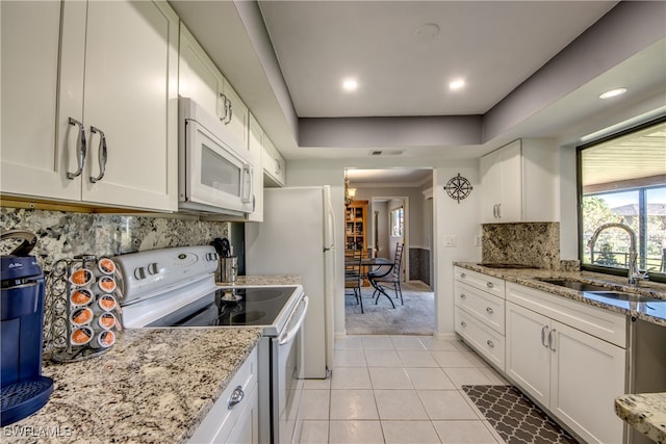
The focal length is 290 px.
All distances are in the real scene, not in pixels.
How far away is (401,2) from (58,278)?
1742 millimetres

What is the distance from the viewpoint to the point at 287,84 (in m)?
2.14

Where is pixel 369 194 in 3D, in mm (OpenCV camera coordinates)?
(833, -610, 6520)

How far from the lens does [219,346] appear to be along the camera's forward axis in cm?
92

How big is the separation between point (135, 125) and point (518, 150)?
113 inches

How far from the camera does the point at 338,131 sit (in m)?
2.77

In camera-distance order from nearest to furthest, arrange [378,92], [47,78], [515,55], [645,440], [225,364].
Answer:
[47,78]
[225,364]
[645,440]
[515,55]
[378,92]

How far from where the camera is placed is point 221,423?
0.74 m

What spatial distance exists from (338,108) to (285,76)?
0.66m

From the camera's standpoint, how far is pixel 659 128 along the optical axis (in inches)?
73.2

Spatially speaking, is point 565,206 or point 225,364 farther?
point 565,206

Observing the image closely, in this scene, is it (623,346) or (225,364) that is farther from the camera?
(623,346)

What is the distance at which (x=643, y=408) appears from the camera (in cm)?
58

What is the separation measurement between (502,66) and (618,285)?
5.11 ft

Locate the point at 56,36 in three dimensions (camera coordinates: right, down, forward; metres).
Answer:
(-0.59, -0.40, 0.62)

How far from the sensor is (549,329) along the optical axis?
1774mm

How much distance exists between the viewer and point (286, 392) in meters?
1.30

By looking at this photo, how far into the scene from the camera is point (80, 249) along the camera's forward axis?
103 centimetres

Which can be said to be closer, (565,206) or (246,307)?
(246,307)

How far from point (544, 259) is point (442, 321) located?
1178mm

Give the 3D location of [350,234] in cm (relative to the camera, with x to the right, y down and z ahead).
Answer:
(39, 29, 664)

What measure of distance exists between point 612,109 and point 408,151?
150cm

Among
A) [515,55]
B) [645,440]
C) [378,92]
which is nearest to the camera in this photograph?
[645,440]
